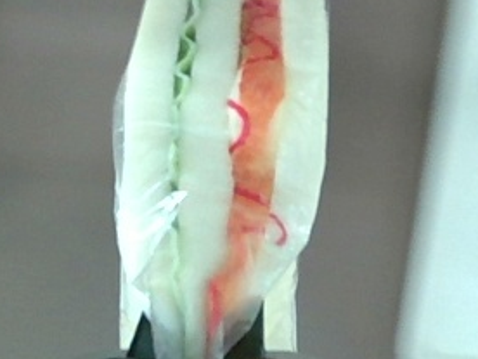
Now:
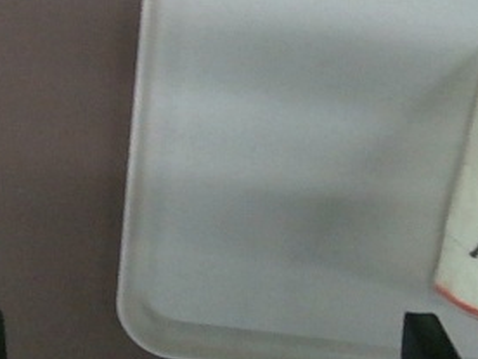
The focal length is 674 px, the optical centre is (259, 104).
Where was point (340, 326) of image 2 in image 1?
out of view
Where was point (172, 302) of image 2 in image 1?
[449, 339]
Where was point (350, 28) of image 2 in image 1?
out of view
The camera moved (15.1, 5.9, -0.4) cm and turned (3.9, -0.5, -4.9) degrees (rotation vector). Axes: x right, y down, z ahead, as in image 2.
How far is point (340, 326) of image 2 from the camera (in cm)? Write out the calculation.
Same point in image 1: out of view, so can't triangulate
Depth by eye: about 38.4 cm
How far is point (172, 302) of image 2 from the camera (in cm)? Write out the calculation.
Same point in image 1: (449, 339)
Lens distortion: small
Without the rotation = (449, 339) rotated by (-3.9, 0.5, 4.9) degrees = (437, 409)
Disparity in x = 437 - 172 = 265 px
Pixels from centre = 437 - 259 = 178 px
Depth = (focal length * move right - pixels from centre * move ahead) / disparity = (674 * 15.1 - 178 * (-0.4)) / 265 = (10177.4 - (-71.2)) / 265 = 10248.6 / 265 = 38.7 cm
